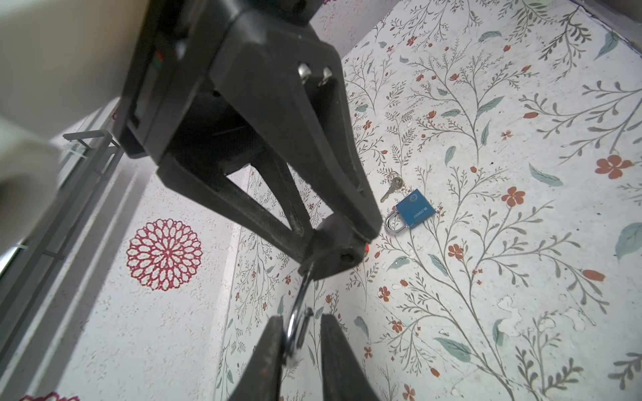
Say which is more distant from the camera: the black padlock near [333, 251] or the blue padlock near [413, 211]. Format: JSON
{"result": "blue padlock"}
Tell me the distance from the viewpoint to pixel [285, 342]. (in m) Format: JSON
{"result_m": 0.079}
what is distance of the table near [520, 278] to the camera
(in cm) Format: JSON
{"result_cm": 19.9}
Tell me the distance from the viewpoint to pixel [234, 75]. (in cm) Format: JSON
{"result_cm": 6.1}
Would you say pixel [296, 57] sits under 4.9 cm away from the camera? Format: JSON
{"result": false}
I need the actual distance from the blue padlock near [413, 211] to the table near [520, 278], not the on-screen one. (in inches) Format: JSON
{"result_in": 4.4}
